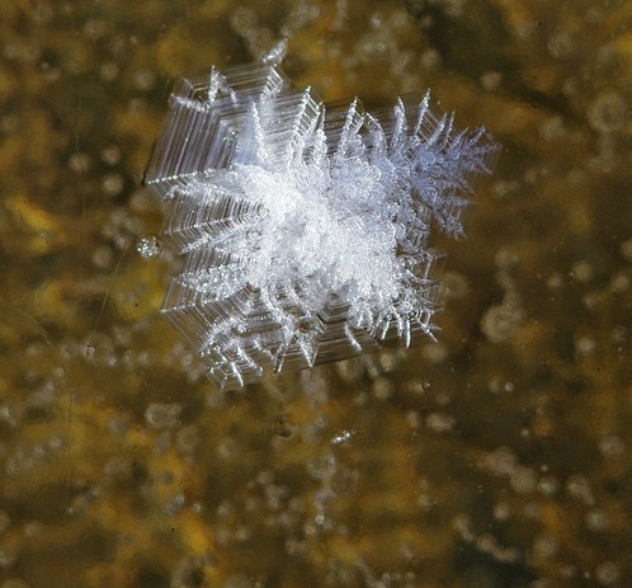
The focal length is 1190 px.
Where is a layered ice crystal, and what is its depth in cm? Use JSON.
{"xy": [303, 219], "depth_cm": 10.2}
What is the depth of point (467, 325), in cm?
10.6
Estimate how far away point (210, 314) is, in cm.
10.4
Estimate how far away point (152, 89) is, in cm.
10.5
